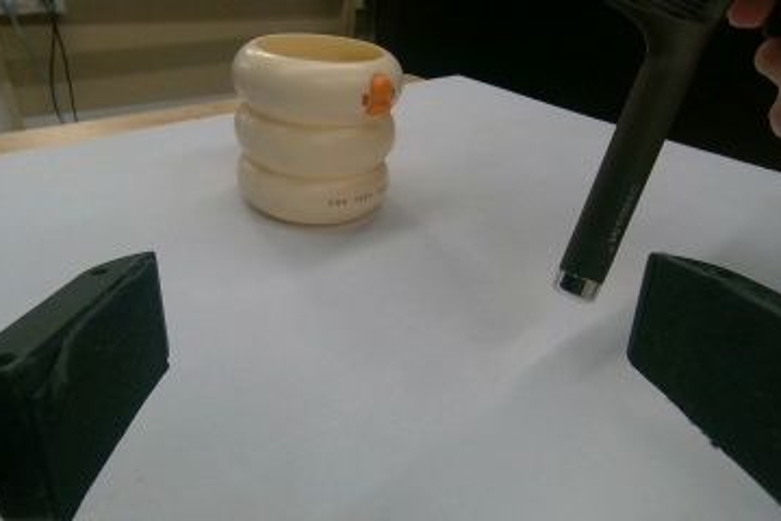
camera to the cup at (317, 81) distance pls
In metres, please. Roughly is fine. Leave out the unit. 0.25
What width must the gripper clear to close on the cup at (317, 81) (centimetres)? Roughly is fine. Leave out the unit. 10
